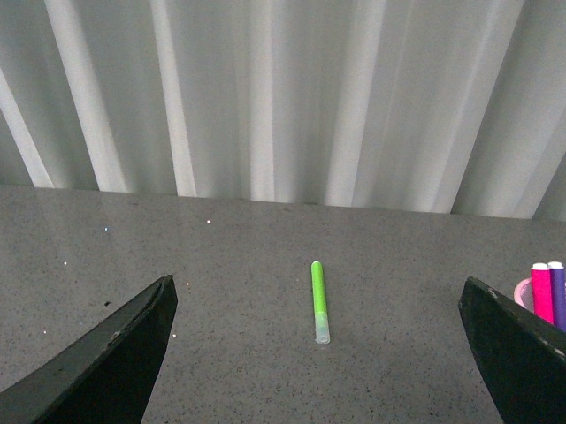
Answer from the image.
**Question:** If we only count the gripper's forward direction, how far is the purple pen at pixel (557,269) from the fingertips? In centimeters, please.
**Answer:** 19.9 cm

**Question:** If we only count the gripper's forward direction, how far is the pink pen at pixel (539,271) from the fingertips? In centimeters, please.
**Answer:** 20.4 cm

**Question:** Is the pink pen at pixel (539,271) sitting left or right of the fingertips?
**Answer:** right

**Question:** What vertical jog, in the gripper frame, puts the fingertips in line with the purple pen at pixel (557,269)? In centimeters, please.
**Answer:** 15.1 cm down

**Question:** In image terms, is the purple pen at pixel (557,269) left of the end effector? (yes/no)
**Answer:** no

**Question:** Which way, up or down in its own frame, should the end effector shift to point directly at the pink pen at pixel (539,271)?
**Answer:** down

